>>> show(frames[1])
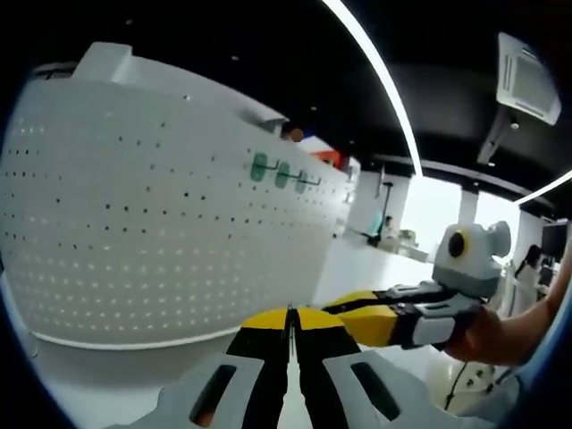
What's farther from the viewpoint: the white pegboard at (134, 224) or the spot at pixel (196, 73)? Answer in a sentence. Of the white pegboard at (134, 224) and the spot at pixel (196, 73), the more remote from the camera is the spot at pixel (196, 73).
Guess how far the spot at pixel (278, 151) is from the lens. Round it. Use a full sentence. The camera's distance to the spot at pixel (278, 151) comes out to 1 ft.
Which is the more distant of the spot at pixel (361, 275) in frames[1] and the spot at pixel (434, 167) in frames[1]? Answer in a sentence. Between the spot at pixel (361, 275) in frames[1] and the spot at pixel (434, 167) in frames[1], the object deeper in the scene is the spot at pixel (434, 167) in frames[1].
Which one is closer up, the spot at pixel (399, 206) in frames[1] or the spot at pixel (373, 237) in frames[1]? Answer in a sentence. The nearer to the camera, of the spot at pixel (399, 206) in frames[1] and the spot at pixel (373, 237) in frames[1], is the spot at pixel (373, 237) in frames[1].
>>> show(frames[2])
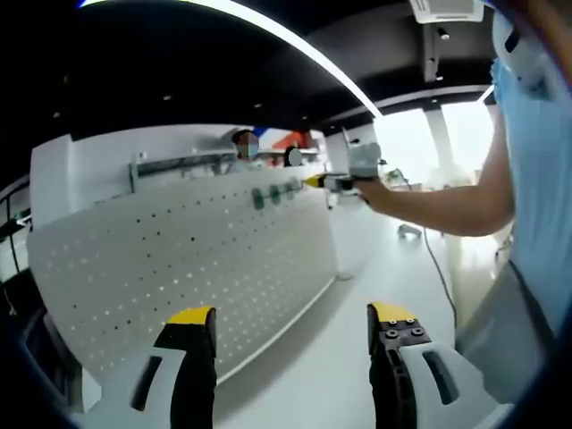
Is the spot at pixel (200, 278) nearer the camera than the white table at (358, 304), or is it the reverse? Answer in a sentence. For the spot at pixel (200, 278) versus the white table at (358, 304), closer to the camera is the spot at pixel (200, 278).
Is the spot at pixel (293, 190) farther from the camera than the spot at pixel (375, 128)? nope
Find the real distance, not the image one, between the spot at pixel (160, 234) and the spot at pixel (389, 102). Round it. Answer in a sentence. The distance from the spot at pixel (160, 234) to the spot at pixel (389, 102) is 17 ft.
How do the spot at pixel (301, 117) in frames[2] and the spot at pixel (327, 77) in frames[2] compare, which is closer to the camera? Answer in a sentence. When the spot at pixel (301, 117) in frames[2] and the spot at pixel (327, 77) in frames[2] are compared by distance to the camera, the closer is the spot at pixel (327, 77) in frames[2].
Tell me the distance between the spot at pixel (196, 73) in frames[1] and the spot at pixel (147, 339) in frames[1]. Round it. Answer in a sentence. The spot at pixel (196, 73) in frames[1] and the spot at pixel (147, 339) in frames[1] are 10 ft apart.
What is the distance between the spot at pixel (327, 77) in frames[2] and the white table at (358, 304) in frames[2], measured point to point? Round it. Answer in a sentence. The spot at pixel (327, 77) in frames[2] and the white table at (358, 304) in frames[2] sit about 12 ft from each other.
